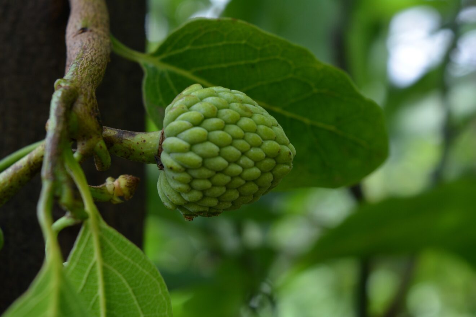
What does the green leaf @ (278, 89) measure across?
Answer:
51 mm
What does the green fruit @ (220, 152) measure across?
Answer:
39 mm
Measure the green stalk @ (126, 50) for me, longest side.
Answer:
14 mm
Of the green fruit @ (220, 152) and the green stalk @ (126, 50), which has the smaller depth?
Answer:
the green fruit
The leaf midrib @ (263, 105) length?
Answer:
89 mm
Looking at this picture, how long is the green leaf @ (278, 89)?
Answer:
105 mm
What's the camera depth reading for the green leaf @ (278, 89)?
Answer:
269 mm
